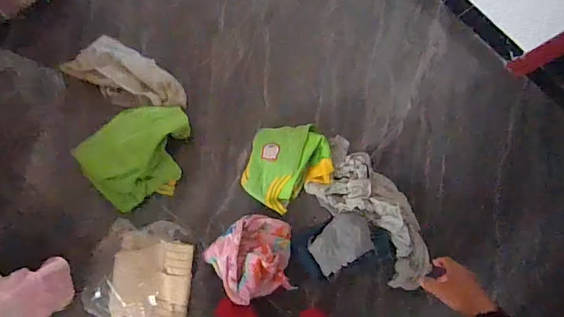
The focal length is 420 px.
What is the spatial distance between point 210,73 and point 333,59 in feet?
1.285

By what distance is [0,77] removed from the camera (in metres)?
1.241

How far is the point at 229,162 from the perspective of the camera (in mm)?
1308

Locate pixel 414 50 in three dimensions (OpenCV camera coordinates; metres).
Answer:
(0.458, -0.370, 1.427)

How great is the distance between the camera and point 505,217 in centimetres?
137.1

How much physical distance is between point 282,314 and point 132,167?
616 millimetres

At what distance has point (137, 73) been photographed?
1253 millimetres

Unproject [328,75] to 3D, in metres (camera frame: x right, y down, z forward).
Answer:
(0.150, -0.264, 1.338)

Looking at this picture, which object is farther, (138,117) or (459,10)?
(459,10)

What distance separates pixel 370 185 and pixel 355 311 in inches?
14.84

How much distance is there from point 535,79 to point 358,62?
623 mm

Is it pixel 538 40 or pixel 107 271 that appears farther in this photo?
pixel 538 40

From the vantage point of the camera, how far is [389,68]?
1.401 metres

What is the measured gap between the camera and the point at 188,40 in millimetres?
1359

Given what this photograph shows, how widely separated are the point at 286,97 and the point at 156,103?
1.297 feet

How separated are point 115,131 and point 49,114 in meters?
0.269

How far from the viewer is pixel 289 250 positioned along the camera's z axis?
49.37 inches

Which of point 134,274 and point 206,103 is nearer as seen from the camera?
point 134,274

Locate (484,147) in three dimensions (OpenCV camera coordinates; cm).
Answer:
(71.4, -3.8, 144.2)

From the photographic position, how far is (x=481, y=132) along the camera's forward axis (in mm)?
1444

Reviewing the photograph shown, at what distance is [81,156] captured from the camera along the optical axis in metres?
1.217
